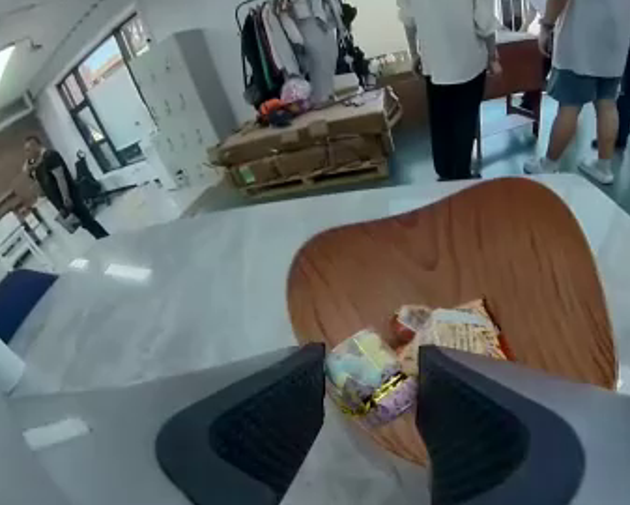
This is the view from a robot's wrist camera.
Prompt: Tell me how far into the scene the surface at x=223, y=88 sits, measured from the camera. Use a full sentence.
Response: The surface at x=223, y=88 has a depth from the camera of 296.2 centimeters.

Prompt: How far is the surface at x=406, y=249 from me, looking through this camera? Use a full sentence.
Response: The estimated depth of the surface at x=406, y=249 from the camera is 26.2 centimeters.

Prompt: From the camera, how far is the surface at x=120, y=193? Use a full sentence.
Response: The z-distance from the camera to the surface at x=120, y=193 is 487.7 centimeters.

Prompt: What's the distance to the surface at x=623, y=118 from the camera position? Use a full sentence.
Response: The depth of the surface at x=623, y=118 is 98.1 centimeters.

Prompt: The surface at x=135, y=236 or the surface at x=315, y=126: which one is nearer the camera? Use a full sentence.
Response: Measured from the camera, the closer of the surface at x=135, y=236 and the surface at x=315, y=126 is the surface at x=135, y=236.

